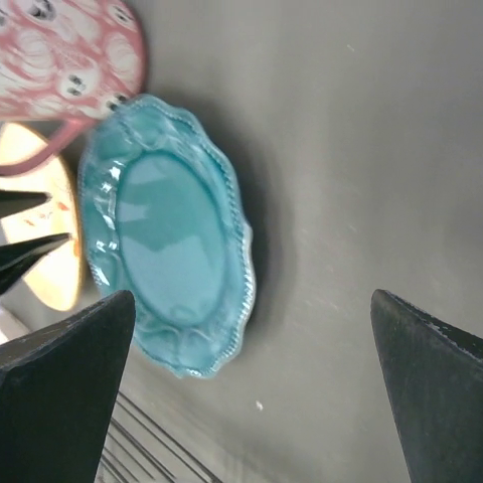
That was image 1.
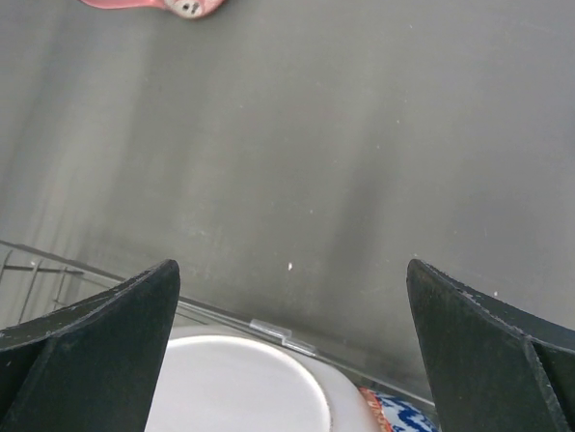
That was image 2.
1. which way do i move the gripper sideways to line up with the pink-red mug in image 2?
left
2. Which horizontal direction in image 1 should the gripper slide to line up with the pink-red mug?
left
